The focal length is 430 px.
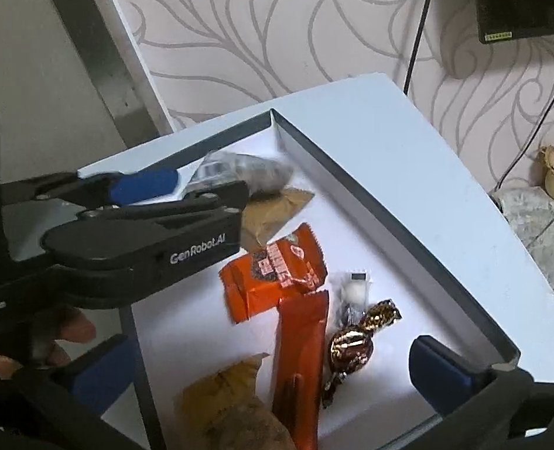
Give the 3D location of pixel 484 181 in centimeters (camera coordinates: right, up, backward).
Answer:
(38.2, 8.3, -75.0)

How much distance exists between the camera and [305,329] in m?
0.246

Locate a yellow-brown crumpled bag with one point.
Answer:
(236, 421)

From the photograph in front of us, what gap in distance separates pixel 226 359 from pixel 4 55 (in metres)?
0.496

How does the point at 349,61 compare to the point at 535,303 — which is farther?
the point at 349,61

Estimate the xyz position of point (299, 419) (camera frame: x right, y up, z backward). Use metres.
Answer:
(0.012, -0.097, -0.205)

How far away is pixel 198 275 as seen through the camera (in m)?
0.318

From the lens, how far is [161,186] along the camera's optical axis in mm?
256

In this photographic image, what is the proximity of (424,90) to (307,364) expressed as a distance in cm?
52.9

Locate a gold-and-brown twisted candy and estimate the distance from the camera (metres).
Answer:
(354, 342), 0.229 metres

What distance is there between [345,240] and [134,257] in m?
0.191

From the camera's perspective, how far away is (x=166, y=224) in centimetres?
16.8

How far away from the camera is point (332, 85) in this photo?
0.480m

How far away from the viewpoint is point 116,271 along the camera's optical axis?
0.137 m

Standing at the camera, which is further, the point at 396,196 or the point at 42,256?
the point at 396,196

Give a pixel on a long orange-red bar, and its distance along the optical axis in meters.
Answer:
(301, 357), 0.233 meters

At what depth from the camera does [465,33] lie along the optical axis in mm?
559

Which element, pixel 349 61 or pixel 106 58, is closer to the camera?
pixel 106 58

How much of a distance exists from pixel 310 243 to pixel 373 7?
0.410 meters

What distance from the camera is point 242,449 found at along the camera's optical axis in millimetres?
186
